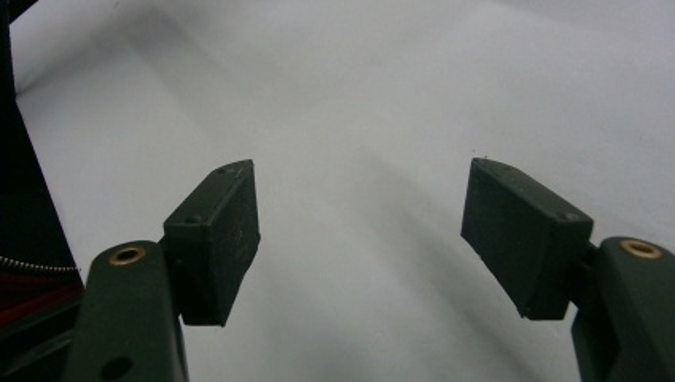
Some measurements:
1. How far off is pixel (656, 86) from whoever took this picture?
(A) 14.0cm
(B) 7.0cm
(A) 14.0cm
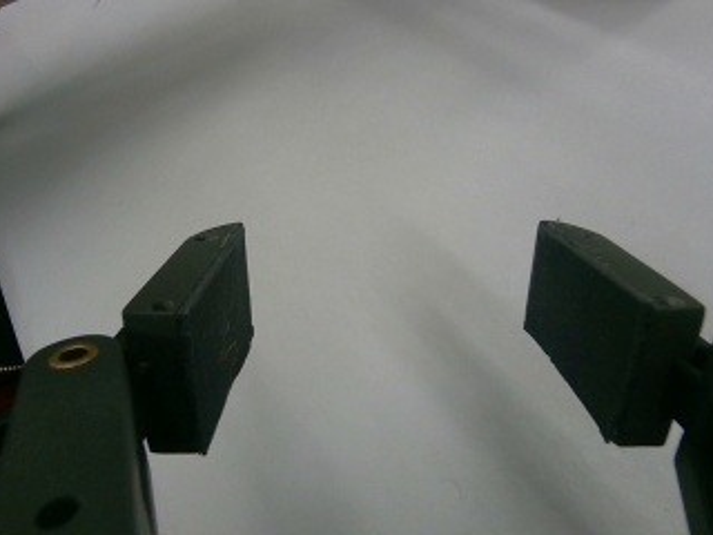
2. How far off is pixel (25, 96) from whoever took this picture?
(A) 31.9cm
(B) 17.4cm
(A) 31.9cm
